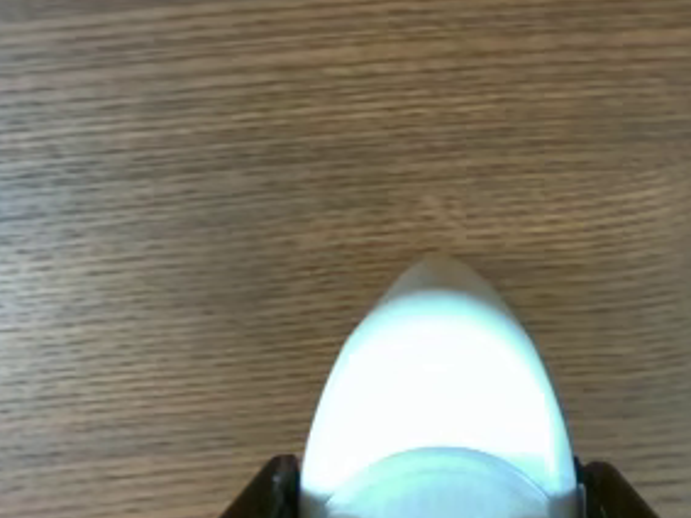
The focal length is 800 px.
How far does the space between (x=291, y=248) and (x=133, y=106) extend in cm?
4.8

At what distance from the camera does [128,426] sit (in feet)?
0.62

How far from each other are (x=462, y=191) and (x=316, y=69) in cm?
4.3

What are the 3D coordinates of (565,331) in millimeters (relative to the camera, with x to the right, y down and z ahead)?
(50, 16, 176)

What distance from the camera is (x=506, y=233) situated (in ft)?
0.58

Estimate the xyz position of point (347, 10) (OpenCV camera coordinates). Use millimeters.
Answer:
(1, -56, 178)

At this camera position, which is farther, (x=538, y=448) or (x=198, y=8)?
(x=198, y=8)

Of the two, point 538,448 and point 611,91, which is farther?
point 611,91

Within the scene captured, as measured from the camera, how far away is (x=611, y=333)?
174 millimetres

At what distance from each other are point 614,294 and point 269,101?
0.09 m

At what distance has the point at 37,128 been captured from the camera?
0.615 feet

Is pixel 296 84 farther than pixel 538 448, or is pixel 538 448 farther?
pixel 296 84

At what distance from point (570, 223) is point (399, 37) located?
5.7 centimetres

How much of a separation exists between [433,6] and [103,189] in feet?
0.28

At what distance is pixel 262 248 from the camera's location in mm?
183

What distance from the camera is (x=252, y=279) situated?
0.18 metres

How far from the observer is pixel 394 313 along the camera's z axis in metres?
0.10

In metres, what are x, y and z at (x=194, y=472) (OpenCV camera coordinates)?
(-0.033, 0.047, 0.186)

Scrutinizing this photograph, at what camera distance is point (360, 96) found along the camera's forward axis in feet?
0.59

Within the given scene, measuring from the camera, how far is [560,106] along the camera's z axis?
17.3 cm

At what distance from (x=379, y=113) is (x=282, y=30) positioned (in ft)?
0.10
